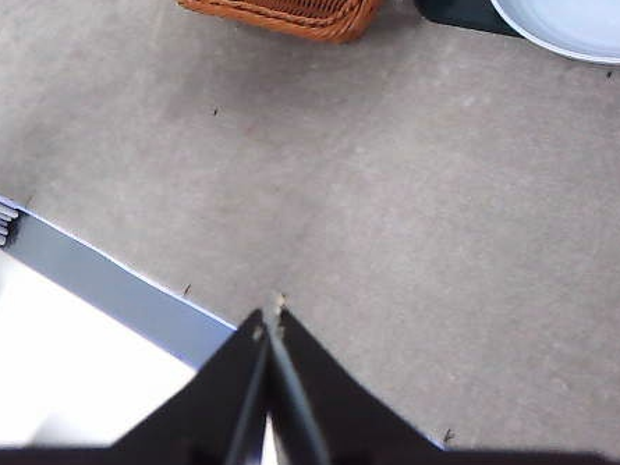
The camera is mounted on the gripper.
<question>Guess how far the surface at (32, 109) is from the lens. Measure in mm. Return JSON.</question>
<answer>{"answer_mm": 630}</answer>
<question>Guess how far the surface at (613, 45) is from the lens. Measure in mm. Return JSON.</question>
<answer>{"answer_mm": 404}</answer>
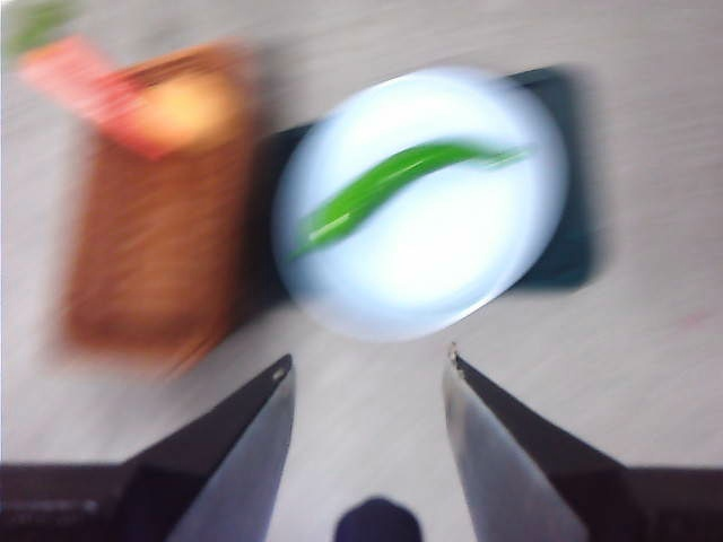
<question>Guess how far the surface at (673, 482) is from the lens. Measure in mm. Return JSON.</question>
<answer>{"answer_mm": 56}</answer>
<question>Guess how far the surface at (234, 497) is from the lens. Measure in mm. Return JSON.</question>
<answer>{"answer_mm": 86}</answer>
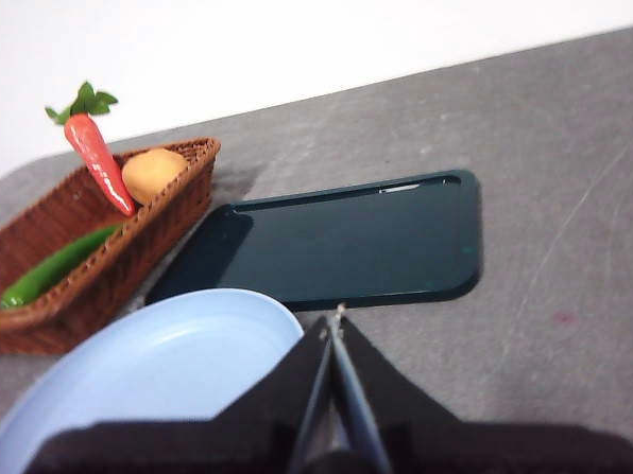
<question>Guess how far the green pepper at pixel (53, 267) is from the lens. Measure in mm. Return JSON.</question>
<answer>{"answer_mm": 428}</answer>
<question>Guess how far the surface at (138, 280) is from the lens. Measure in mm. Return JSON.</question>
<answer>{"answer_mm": 424}</answer>
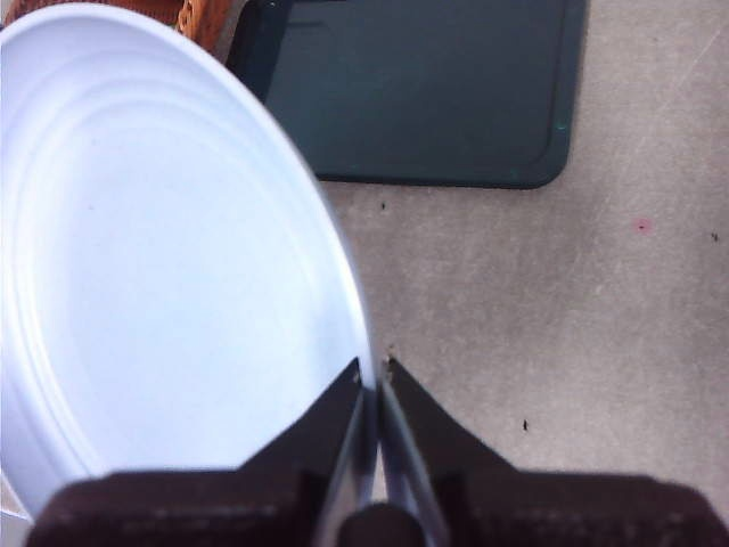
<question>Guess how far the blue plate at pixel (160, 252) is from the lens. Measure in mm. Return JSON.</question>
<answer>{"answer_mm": 174}</answer>
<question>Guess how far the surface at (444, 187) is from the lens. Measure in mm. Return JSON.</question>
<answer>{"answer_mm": 343}</answer>
